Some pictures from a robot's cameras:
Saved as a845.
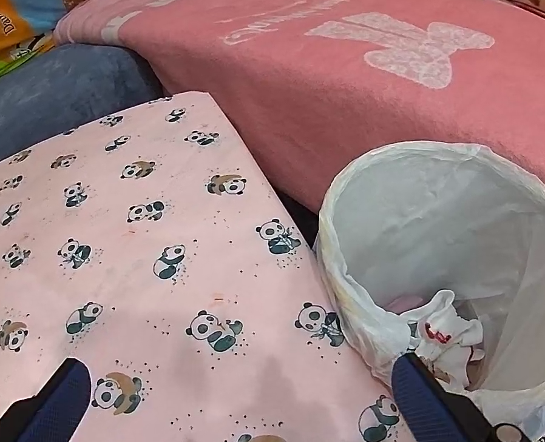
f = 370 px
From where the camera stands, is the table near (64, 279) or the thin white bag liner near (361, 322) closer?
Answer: the thin white bag liner
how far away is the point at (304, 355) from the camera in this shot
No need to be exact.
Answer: 22 centimetres
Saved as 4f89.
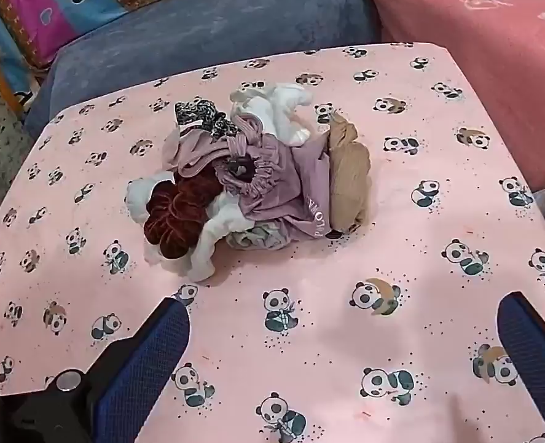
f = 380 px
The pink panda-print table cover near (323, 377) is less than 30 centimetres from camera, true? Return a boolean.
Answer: true
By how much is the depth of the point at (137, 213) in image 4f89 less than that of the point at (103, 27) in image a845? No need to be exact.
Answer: 39 centimetres
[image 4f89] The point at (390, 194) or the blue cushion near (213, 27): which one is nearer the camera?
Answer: the point at (390, 194)
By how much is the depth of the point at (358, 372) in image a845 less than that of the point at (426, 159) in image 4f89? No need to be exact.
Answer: 13 centimetres
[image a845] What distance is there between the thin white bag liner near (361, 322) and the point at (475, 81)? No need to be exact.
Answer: 33 centimetres
